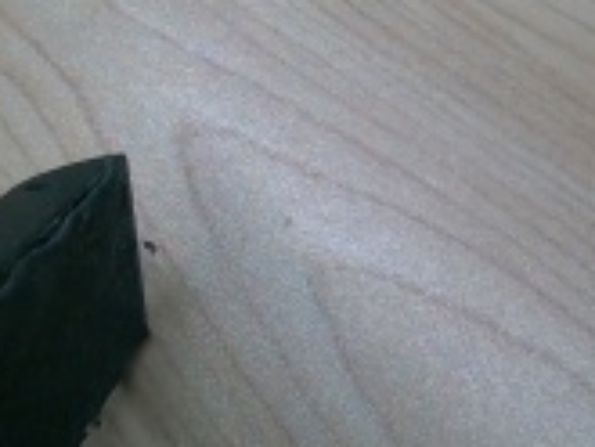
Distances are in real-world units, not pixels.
Operator: Tell me how far it is between point (x=135, y=124) and point (x=23, y=210).
Robot: about 0.043 meters
Operator: Estimate how far from the lens point (x=593, y=77) is.
Robot: about 0.107 meters
Operator: Report the depth value at point (x=178, y=355).
Robot: about 0.102 meters
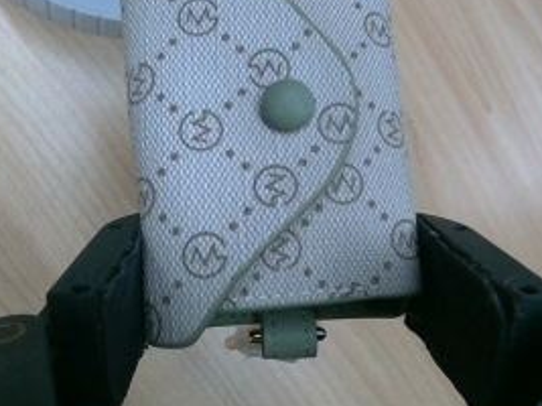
Operator: Tell me how far it is between point (x=242, y=390) and point (x=303, y=378).
Robot: about 0.032 meters
Operator: Estimate how far from the lens point (x=337, y=256) is.
Robot: about 0.087 meters
Operator: Report the depth value at point (x=242, y=390).
Robot: about 0.203 meters
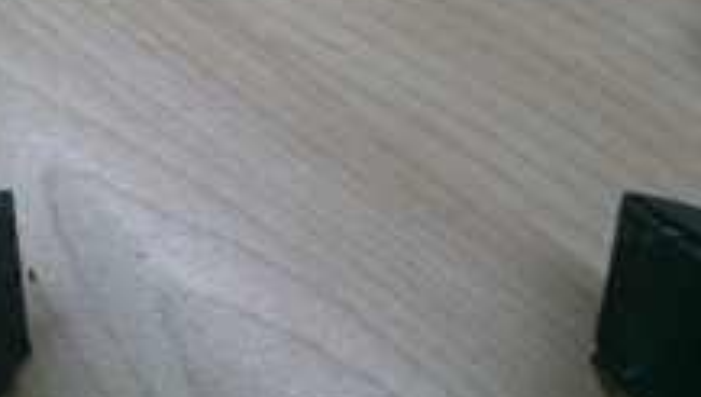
Operator: Tell me how far it is between point (x=344, y=66) and point (x=4, y=14).
Robot: about 0.063 meters
Operator: Estimate how far from the lens point (x=30, y=37) is.
Robot: about 0.119 meters
Operator: Report the depth value at point (x=344, y=66).
Robot: about 0.123 meters
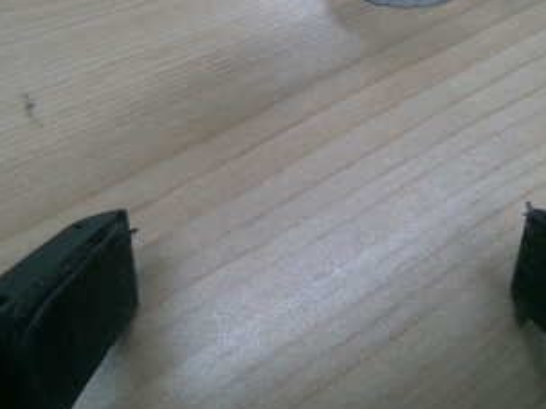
Operator: Tell me how far it is between point (x=218, y=26) and point (x=179, y=47).
Robot: about 0.017 meters
Operator: Estimate how far from the lens point (x=105, y=245) is.
Robot: about 0.074 meters
Operator: Report the depth value at point (x=218, y=26).
Robot: about 0.138 meters
